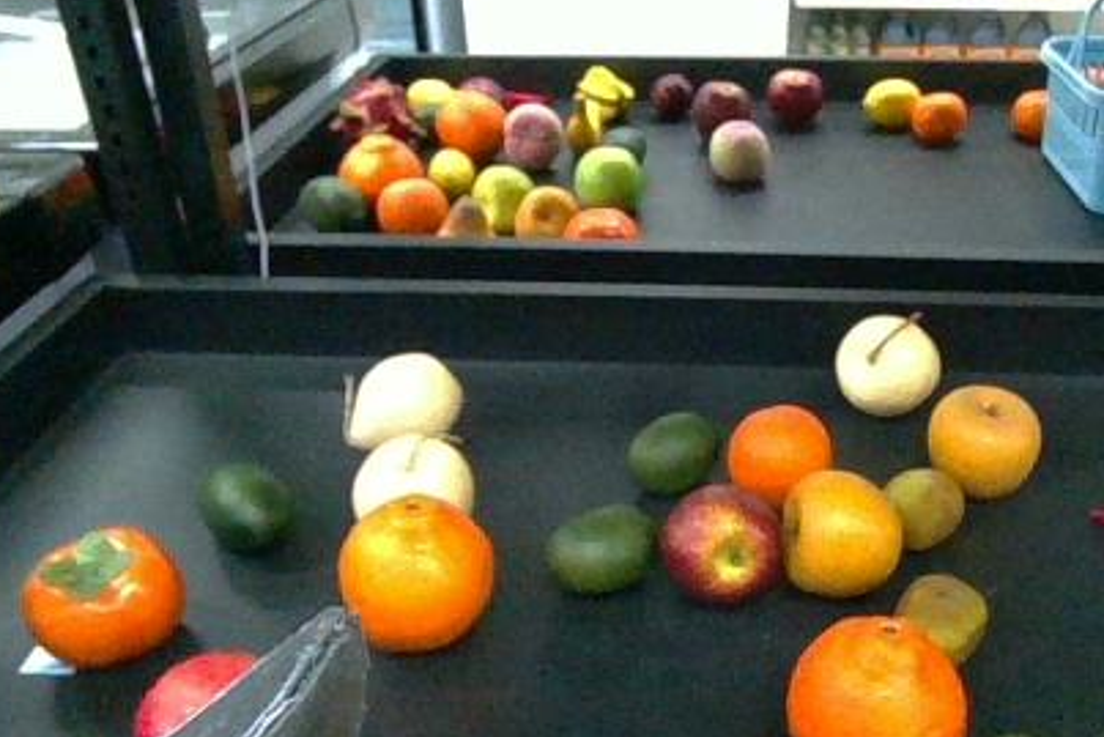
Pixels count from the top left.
Determine whether the red apple @ (721,543) is wider than 1 in. Yes or no? If something is missing from the image, reply "N/A". yes
If I'm looking through this camera, how far away is the golden apple @ (984,442)? If something is missing from the image, reply "N/A". approximately 31.7 in
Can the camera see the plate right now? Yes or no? no
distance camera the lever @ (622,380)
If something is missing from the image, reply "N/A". N/A
Locate a big orange and estimate the distance from the camera (inches). If something is missing from the image, reply "N/A". (877,705), 22.1 in
Where in the image can you see a lemon? If something is missing from the image, reply "N/A". (845,532)
